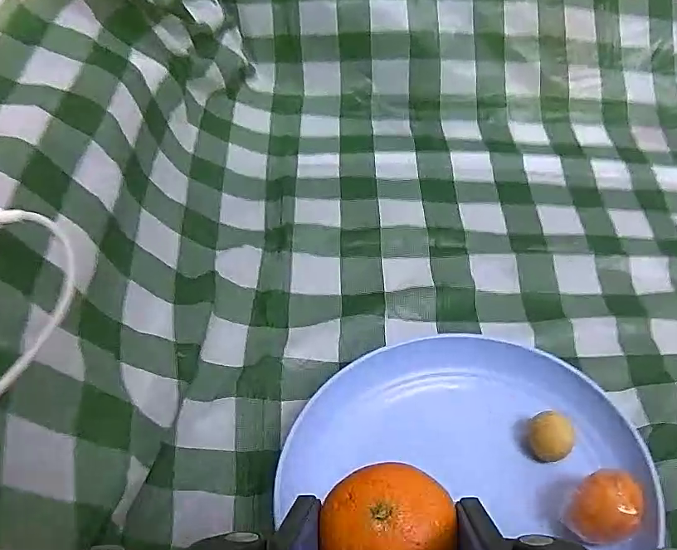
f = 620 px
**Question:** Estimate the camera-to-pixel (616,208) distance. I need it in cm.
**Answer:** 47.0 cm

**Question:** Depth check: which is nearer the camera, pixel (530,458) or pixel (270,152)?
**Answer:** pixel (530,458)

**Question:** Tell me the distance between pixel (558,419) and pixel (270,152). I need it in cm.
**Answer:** 32.0 cm

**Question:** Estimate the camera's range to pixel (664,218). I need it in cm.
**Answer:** 46.2 cm

